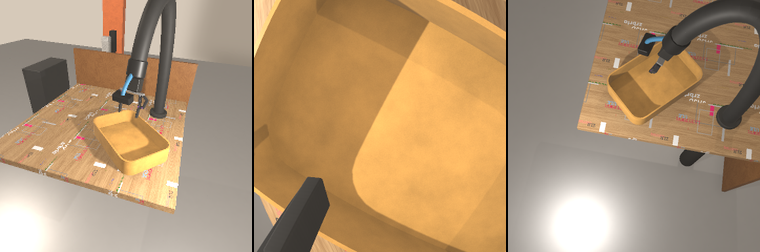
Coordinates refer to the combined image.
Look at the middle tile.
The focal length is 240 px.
Relative to the camera, pixel x=267, y=129 sits at a depth of 9.7 in.
From the viewpoint of this photo, pixel x=473, y=10 is 7.5 in away.
From the look of it, the bin at x=413, y=125 is 8.5 in from the camera.
From the viewpoint of this photo, pixel x=271, y=38 is 7.0 in away.
Pixel x=386, y=154 has a depth from the camera of 8.9 in.
